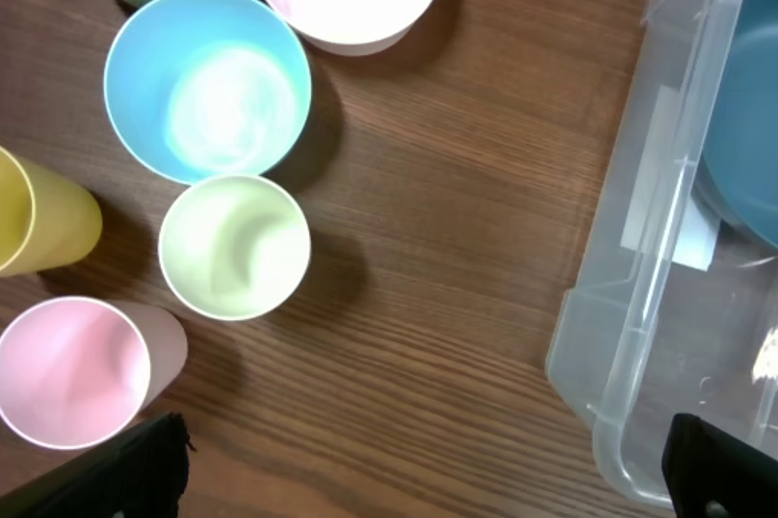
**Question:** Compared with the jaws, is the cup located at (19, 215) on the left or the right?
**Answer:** left

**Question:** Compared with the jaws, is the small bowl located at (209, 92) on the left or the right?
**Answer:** left

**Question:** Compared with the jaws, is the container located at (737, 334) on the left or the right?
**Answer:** right

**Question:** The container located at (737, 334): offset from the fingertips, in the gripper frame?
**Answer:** It's 229 millimeters right, 138 millimeters down and 236 millimeters forward.

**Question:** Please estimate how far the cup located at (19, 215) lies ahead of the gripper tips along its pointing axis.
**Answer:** That'd be 234 millimeters.

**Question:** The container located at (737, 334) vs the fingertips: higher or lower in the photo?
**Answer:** The container located at (737, 334) is higher in the photo.

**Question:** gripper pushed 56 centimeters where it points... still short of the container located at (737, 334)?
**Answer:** No

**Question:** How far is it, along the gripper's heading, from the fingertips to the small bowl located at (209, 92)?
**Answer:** I'd say 282 millimeters.

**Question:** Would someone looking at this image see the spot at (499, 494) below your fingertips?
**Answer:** Yes.

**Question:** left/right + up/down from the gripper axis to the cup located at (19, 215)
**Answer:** The alignment correction needed for the cup located at (19, 215) in the tool frame is 271 millimeters left and 43 millimeters down.

